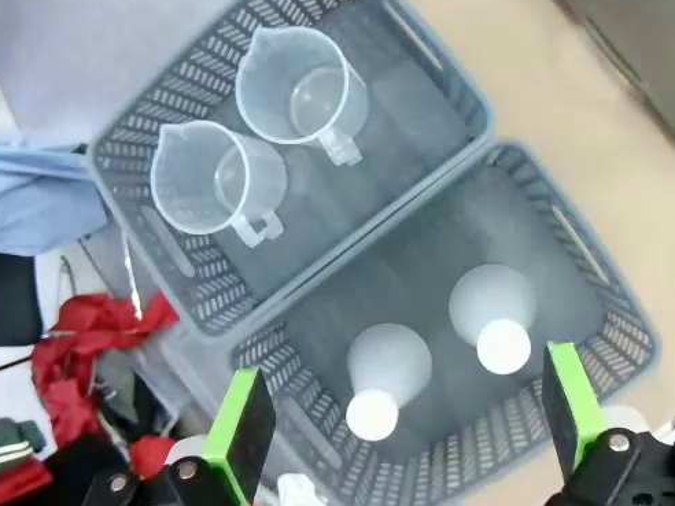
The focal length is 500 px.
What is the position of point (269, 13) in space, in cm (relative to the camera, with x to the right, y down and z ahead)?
(-6.3, -21.6, 41.2)

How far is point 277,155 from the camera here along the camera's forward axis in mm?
493

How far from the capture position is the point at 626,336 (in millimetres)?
381

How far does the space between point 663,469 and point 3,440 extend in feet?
3.959

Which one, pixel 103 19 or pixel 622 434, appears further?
pixel 103 19

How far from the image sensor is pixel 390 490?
0.457 meters

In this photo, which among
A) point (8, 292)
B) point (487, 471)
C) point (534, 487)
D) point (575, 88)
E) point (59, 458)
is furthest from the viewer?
point (8, 292)

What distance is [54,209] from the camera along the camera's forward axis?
127.0cm

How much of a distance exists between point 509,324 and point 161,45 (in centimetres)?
156.3

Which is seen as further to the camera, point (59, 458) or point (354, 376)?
point (59, 458)

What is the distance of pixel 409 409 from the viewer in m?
0.504

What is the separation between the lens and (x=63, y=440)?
4.507ft

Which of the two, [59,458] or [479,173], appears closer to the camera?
[479,173]

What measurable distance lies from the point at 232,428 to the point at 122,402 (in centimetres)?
157.2

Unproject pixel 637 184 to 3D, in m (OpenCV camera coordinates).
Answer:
(0.298, -0.066, 0.430)

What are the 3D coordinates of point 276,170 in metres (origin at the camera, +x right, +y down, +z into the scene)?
(-0.060, -0.081, 0.484)

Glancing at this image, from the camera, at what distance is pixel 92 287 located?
1659 mm

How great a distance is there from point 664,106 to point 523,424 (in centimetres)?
34.1

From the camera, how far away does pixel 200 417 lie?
1562mm

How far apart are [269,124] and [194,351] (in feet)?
4.163

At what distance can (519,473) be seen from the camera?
0.492m

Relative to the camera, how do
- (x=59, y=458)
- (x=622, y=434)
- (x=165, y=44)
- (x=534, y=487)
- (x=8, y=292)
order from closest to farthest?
(x=622, y=434) < (x=534, y=487) < (x=59, y=458) < (x=8, y=292) < (x=165, y=44)

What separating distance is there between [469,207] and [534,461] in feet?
0.949
